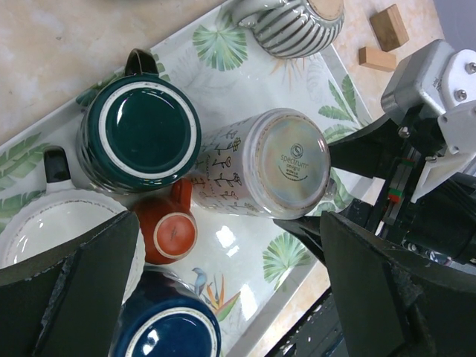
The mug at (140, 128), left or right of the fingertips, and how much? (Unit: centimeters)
6.1 centimetres left.
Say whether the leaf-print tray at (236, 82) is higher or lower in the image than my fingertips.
Higher.
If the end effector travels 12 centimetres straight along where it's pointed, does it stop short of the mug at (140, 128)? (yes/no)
No.
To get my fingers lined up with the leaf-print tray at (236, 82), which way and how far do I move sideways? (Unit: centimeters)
1.0 centimetres right.
